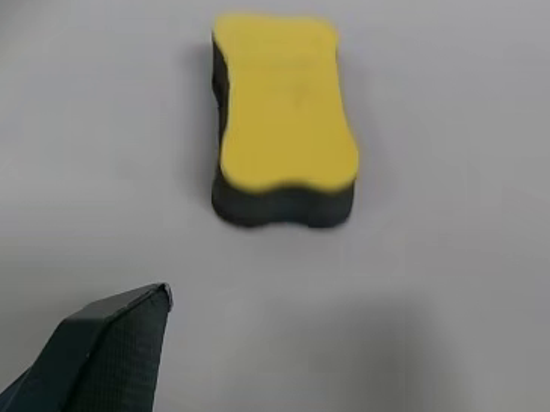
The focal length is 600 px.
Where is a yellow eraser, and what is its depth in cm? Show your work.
Location: (289, 153)
Edges: (221, 119), (345, 119)
Span in the image = 345 − 221 = 124 px
Actual span ≈ 3.1 cm
Depth = focal length × actual span / span in the image = 600 × 3.1 / 124 = 15.0 cm
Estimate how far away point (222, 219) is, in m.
0.152
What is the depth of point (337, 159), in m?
0.145
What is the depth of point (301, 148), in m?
0.145
